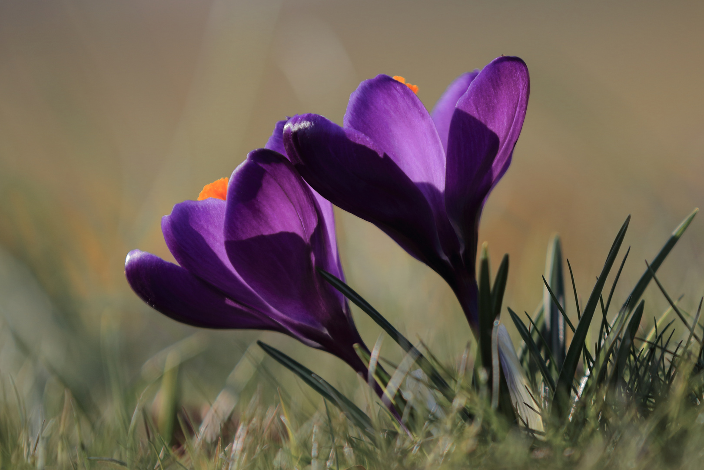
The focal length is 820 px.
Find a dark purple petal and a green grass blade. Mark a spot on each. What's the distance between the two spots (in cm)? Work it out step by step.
Dark purple petal: pixel (483, 142), depth ~ 15.6 cm
Green grass blade: pixel (583, 330), depth ~ 15.7 cm
Difference across the image ~ 4.1 cm
Depth difference = 15.7 - 15.6 = 0.1 cm
Straight-line distance = sqrt(difference across the image**2 + depth difference**2) = sqrt(4.1**2 + 0.1**2) = 4.1 cm
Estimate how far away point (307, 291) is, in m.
0.167
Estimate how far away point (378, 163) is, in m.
0.153
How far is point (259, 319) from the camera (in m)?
0.172
